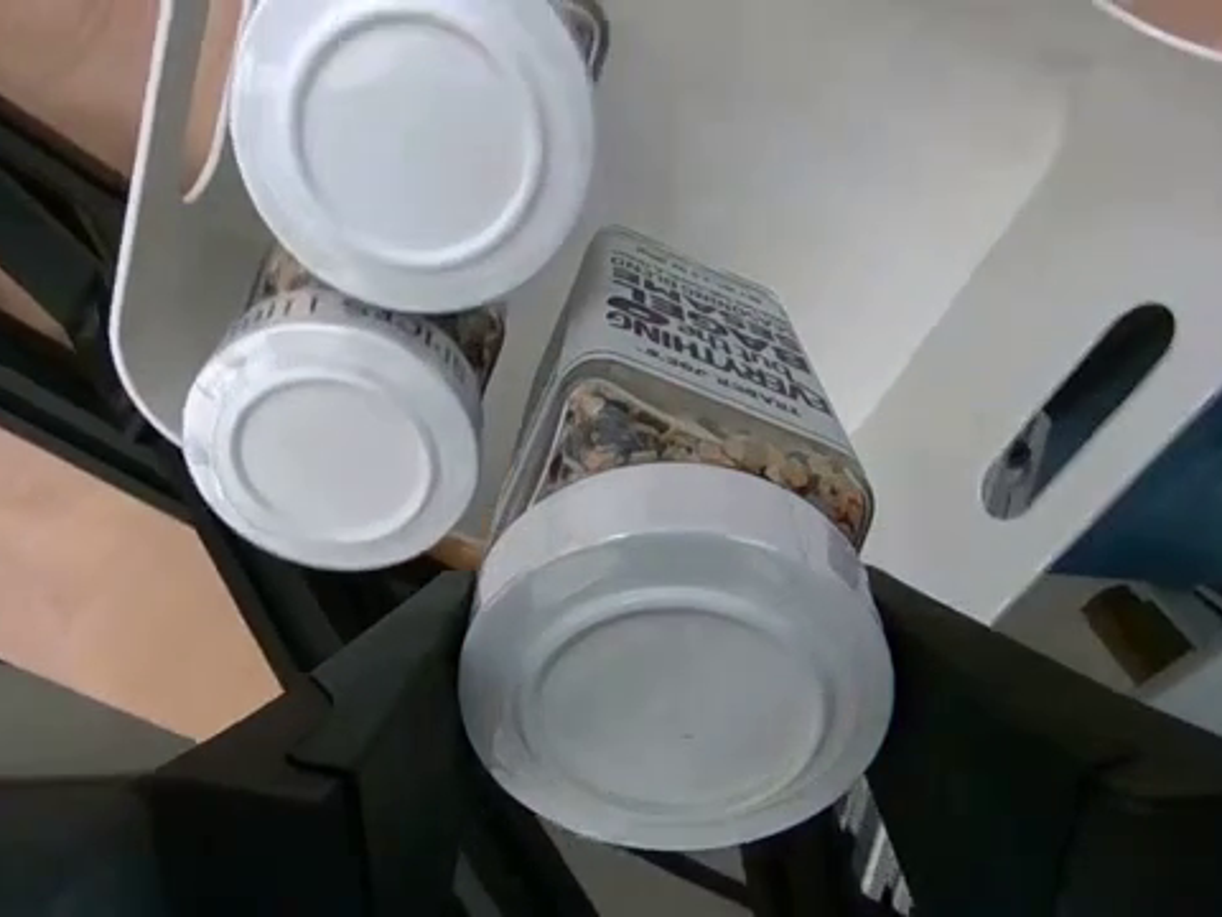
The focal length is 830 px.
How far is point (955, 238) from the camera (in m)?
0.222
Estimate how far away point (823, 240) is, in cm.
22.2
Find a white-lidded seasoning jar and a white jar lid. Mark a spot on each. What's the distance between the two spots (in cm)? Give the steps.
White-lidded seasoning jar: at (678, 658), depth ≈ 8.4 cm
White jar lid: at (334, 416), depth ≈ 11.7 cm
Difference in the image plane ≈ 5.2 cm
Depth difference = 11.7 - 8.4 = 3.3 cm
Total distance = √(difference in the image plane² + depth difference²) = √(5.2² + 3.3²) = 6.2 cm
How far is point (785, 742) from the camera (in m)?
0.087
